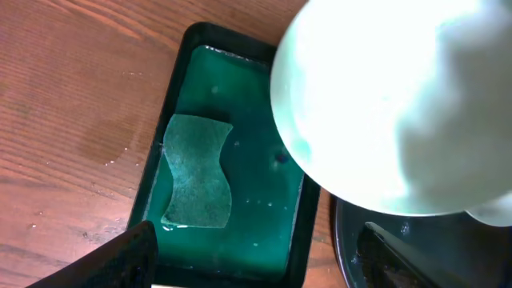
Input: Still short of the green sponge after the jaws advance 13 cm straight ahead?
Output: Yes.
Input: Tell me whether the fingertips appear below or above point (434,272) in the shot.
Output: Above.
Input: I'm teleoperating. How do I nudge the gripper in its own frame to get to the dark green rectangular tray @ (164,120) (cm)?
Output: Left: 10.4 cm, down: 3.2 cm and forward: 20.1 cm.
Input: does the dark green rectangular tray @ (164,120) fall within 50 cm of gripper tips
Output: Yes.
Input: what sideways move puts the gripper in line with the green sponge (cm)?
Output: Left: 6.6 cm.
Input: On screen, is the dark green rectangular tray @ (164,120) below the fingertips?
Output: No.
